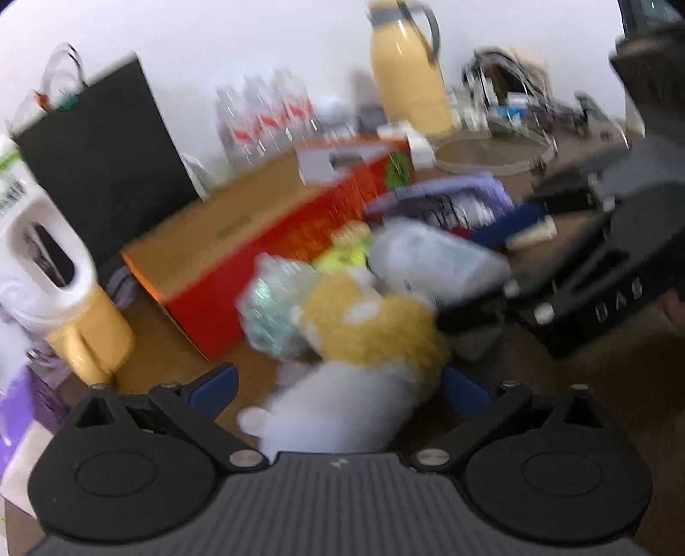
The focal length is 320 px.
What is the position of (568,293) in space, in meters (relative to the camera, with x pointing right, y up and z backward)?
(0.080, -0.002, -0.092)

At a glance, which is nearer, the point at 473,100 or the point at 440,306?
the point at 440,306

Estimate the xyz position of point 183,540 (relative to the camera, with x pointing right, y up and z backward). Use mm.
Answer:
(-25, -40, -33)

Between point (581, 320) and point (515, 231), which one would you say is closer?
point (581, 320)

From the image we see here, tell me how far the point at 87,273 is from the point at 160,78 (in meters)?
0.386

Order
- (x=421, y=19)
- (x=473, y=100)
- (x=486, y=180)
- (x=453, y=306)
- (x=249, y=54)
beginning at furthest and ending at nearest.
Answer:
(x=421, y=19) > (x=473, y=100) > (x=249, y=54) > (x=486, y=180) > (x=453, y=306)

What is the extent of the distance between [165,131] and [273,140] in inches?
8.85

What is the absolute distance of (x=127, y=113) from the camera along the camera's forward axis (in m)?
0.327

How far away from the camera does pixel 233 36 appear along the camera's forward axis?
0.450 meters

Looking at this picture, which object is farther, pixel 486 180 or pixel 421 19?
pixel 421 19

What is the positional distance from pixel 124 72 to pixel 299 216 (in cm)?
36.6

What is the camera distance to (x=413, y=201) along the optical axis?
0.863 feet

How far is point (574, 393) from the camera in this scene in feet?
0.242

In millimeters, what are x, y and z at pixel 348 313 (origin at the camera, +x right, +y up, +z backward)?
(4, -14, -163)

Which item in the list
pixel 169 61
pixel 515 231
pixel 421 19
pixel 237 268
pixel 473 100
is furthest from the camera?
pixel 421 19

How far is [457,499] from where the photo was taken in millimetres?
46

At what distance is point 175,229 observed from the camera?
39.5 cm

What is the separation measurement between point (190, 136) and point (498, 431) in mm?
613

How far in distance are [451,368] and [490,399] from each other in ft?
0.115

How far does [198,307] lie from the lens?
0.229m

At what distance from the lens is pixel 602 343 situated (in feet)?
0.493

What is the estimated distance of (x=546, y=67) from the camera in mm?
814

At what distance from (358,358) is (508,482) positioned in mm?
95
